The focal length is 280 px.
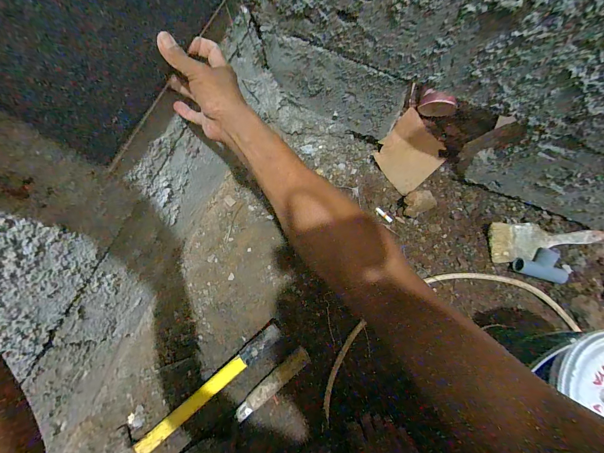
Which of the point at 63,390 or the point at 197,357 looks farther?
the point at 197,357

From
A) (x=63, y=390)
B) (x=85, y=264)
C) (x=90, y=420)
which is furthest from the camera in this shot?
(x=90, y=420)

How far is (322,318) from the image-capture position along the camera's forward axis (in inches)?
21.47

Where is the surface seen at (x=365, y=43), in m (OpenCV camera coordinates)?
(0.089, -0.254, 0.390)

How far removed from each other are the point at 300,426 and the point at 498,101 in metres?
0.606

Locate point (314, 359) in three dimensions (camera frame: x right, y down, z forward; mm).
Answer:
(24, 253, 536)

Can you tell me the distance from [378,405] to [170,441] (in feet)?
1.217

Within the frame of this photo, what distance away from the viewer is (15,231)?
266mm

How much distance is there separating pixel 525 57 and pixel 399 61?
14.4cm

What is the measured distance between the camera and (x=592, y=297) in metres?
0.515

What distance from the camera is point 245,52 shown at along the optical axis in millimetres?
476

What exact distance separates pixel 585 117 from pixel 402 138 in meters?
0.283

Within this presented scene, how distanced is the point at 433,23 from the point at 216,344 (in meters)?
0.591

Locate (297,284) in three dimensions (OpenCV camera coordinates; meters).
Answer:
(-0.008, 0.115, 0.560)

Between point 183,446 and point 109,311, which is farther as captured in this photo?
point 183,446

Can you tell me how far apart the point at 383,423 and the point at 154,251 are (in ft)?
1.576

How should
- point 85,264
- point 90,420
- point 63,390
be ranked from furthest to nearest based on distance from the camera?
point 90,420 → point 63,390 → point 85,264

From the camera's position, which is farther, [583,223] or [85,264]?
[583,223]

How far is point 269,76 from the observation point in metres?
0.546

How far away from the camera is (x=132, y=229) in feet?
1.329

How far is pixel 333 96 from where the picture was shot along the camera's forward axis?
52.1cm

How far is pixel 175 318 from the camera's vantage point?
53.9cm

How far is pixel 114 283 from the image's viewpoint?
418mm
